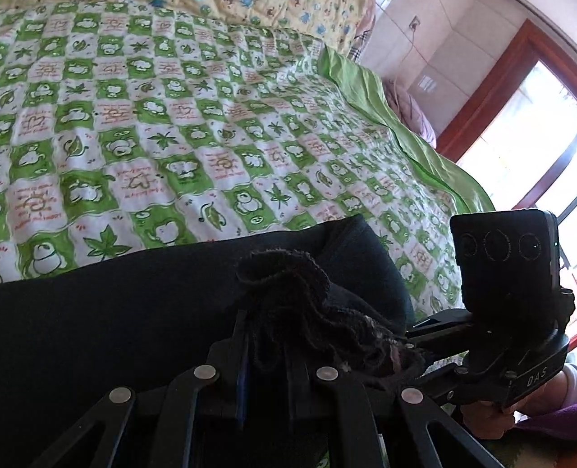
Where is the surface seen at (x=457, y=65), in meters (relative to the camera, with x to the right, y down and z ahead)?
(1.253, -1.232, 1.455)

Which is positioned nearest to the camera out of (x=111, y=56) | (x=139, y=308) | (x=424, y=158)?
(x=139, y=308)

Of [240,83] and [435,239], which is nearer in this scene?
[435,239]

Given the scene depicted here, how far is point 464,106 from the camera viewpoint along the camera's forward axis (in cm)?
157.2

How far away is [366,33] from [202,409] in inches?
43.41

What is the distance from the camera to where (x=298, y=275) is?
0.098 meters

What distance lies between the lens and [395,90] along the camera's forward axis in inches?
58.38

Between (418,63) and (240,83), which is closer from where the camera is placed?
(240,83)

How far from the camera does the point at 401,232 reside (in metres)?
0.317

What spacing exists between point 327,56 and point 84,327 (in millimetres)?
744

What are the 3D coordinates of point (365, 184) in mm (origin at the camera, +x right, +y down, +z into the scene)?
(102, -66, 352)

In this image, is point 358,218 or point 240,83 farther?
point 240,83

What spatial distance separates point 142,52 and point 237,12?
293 mm

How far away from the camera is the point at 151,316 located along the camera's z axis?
4.34 inches

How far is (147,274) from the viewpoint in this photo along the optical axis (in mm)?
120

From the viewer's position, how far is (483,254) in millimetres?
164

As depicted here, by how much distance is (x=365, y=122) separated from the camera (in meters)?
0.554

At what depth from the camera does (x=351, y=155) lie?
39.6cm

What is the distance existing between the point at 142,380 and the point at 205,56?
0.434 m

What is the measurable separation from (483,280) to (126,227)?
249 mm

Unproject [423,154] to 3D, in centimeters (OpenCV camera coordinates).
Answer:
(34.6, -20.4, 62.4)

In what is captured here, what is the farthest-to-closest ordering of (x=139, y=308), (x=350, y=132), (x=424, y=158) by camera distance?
(x=424, y=158) → (x=350, y=132) → (x=139, y=308)

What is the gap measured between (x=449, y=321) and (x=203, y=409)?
0.185 m
